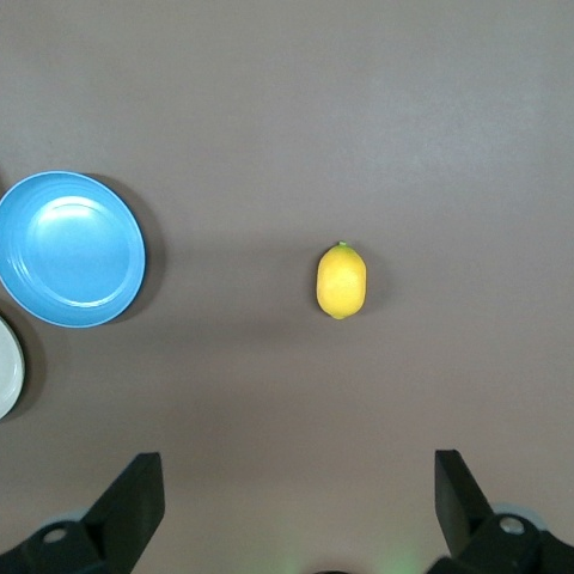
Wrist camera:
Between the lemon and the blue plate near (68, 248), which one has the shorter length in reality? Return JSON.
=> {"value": "lemon"}
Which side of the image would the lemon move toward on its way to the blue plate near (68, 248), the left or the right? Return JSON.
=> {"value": "left"}
